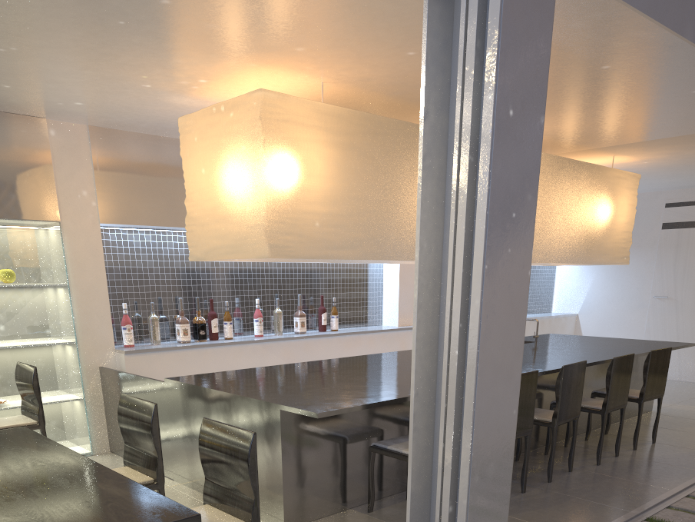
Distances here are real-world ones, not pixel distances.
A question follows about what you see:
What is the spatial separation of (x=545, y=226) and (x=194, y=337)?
63.0 inches

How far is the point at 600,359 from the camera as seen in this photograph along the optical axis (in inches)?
105

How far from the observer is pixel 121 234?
9.31ft

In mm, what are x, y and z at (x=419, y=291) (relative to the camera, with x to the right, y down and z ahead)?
(138, 58, 1275)

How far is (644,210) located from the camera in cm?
478

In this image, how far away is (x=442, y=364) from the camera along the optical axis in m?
1.31

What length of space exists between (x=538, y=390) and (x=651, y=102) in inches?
40.3

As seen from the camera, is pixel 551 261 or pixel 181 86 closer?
pixel 181 86

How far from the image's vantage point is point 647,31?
1.75m

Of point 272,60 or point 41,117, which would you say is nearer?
point 272,60

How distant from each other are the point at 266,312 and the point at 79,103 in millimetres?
1296

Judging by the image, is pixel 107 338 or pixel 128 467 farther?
pixel 107 338

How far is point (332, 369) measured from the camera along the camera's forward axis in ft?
7.83

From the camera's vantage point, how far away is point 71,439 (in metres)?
2.46

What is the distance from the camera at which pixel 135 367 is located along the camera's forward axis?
2.61m

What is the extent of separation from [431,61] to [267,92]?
0.76 meters

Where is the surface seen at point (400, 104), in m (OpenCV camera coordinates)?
(0.17, -0.47, 2.39)

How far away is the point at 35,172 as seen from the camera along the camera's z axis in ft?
8.20

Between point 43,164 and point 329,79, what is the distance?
112 centimetres

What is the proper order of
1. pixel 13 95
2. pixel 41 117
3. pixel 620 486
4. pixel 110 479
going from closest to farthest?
1. pixel 110 479
2. pixel 620 486
3. pixel 13 95
4. pixel 41 117

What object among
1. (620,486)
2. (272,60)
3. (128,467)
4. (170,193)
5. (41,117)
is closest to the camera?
(128,467)

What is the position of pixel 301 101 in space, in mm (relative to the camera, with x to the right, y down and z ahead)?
(-129, -409, 2029)

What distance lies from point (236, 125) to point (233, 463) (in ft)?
3.53
